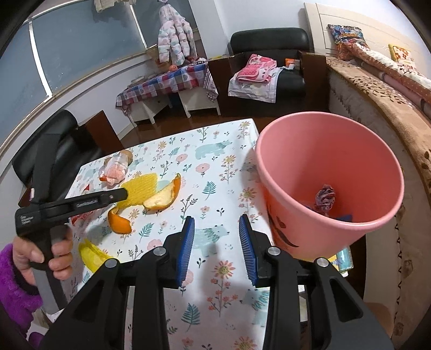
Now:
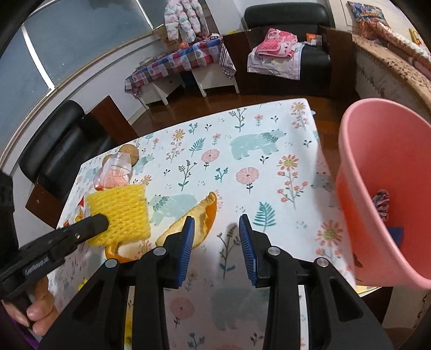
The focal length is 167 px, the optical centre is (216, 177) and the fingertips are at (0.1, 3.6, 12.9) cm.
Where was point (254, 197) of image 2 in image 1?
[205, 179]
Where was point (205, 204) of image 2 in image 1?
[174, 180]
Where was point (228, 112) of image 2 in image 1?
[196, 129]
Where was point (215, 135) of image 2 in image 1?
[186, 145]
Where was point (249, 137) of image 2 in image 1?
[207, 145]
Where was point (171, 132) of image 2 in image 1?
[157, 143]
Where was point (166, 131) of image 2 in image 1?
[153, 142]
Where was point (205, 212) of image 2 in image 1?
[173, 184]
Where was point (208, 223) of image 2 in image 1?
[175, 191]
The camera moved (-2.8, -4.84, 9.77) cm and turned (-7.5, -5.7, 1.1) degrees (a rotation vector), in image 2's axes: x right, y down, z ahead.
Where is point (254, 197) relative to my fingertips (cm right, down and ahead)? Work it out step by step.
In image 1: (205, 179)
Lens distortion: small
Corrected for the turn = (205, 179) rotated by (7.5, 5.7, -1.1) degrees = (221, 157)
Shift in y = 157 - 197 = -40 px
Pixels from centre = 157 - 177 = -20 px
Depth = (focal length · move down - pixels from centre · move ahead) / shift = (167 · (-4.84) - (-20) · 9.77) / (-40) = (-808.28 - (-195.4)) / (-40) = -612.88 / (-40) = 15.3 cm
Right of the camera = (x - centre x) · depth / focal length = (254 - 216) · 15.3 / 167 = 3.5 cm
Down from the camera = (y - centre y) · depth / focal length = (197 - 177) · 15.3 / 167 = 1.8 cm
From the fingertips = (right, down, depth) - fingertips = (3.5, 1.8, 15.3) - (0.1, 3.6, 12.9) = (3.4, -1.8, 2.4) cm
Between the fingers? no
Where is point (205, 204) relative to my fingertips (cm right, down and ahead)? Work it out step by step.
In image 1: (174, 180)
Lens distortion: small
Corrected for the turn = (174, 180) rotated by (7.5, 5.7, -1.1) degrees = (191, 159)
Shift in y = 159 - 204 = -45 px
Pixels from centre = 159 - 177 = -18 px
Depth = (focal length · move down - pixels from centre · move ahead) / shift = (167 · (-4.84) - (-18) · 9.77) / (-45) = (-808.28 - (-175.86)) / (-45) = -632.42 / (-45) = 14.1 cm
Right of the camera = (x - centre x) · depth / focal length = (205 - 216) · 14.1 / 167 = -0.9 cm
Down from the camera = (y - centre y) · depth / focal length = (204 - 177) · 14.1 / 167 = 2.3 cm
From the fingertips = (right, down, depth) - fingertips = (-0.9, 2.3, 14.1) - (0.1, 3.6, 12.9) = (-1.0, -1.3, 1.2) cm
Between the fingers? maybe
